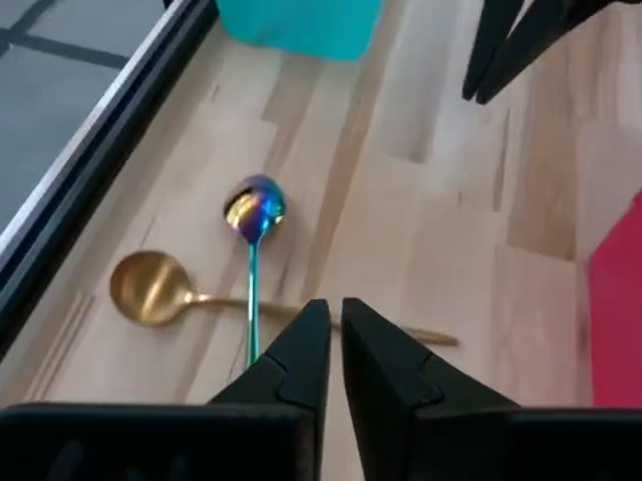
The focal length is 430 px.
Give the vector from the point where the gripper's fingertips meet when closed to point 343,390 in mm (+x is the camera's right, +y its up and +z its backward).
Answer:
(6, -53, -101)

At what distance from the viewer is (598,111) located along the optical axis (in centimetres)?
30.8

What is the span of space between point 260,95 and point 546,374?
0.24 m

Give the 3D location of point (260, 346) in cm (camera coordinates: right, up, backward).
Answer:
(-3.1, -5.4, -21.9)

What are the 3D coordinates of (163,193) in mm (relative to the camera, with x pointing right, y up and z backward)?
(-97, 29, -262)

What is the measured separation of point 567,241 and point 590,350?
0.211 ft

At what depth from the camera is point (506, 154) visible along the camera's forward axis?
0.29 metres

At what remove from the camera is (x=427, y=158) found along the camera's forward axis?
0.28 m

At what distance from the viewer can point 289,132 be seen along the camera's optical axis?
0.29 metres

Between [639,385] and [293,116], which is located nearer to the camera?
[639,385]

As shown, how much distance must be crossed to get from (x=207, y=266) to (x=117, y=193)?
7.9 cm

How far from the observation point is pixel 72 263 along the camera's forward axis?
236 millimetres

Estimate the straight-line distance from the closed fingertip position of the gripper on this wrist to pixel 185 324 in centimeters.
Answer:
13.8

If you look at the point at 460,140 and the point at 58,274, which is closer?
the point at 58,274

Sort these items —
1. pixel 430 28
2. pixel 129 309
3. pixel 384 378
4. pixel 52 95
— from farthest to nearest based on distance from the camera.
1. pixel 52 95
2. pixel 430 28
3. pixel 129 309
4. pixel 384 378

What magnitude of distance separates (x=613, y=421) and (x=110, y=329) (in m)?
0.23

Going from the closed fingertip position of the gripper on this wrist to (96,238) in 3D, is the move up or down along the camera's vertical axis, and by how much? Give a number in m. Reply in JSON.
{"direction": "up", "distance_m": 0.021}

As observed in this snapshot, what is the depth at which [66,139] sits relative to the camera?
4.652ft

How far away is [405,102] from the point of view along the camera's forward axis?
307mm

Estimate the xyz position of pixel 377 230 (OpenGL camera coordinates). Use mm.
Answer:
(33, 6, -255)

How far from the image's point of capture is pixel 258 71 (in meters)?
0.32

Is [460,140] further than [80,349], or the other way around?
[460,140]

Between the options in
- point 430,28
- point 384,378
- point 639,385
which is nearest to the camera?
point 384,378

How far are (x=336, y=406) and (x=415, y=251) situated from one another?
96 mm

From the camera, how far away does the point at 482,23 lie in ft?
0.55

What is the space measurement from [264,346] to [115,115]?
0.580ft

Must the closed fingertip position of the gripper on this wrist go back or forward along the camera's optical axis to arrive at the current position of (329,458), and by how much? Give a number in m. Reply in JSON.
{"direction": "forward", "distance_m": 0.085}
